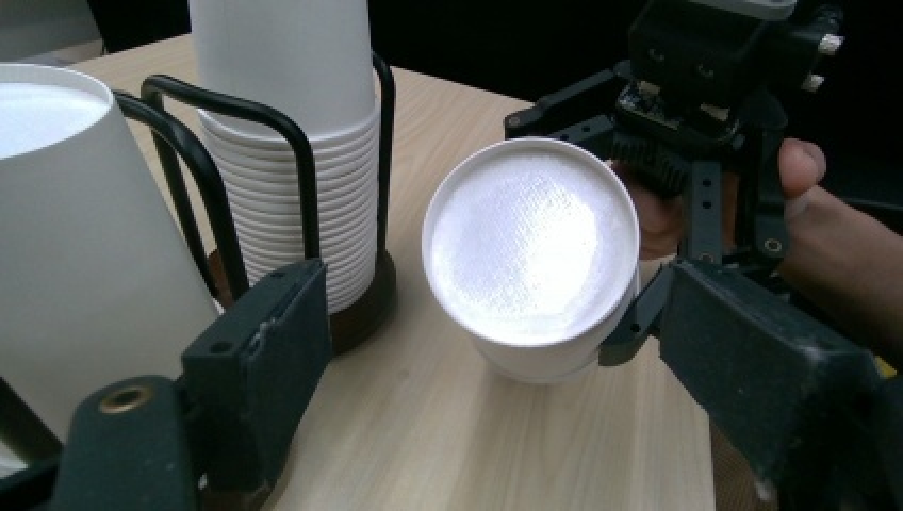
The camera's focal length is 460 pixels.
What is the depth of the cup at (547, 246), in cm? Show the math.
Actual size ≈ 5.1 cm
Edge pixels: (459, 321), (620, 185)
Apparent size = √((620 − 459)² + (321 − 185)²) = 211 px
Depth = focal length × actual size ÷ apparent size = 460 × 5.1 ÷ 211 = 11.1 cm
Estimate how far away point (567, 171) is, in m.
0.12
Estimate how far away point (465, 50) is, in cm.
67.3
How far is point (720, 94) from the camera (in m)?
0.17
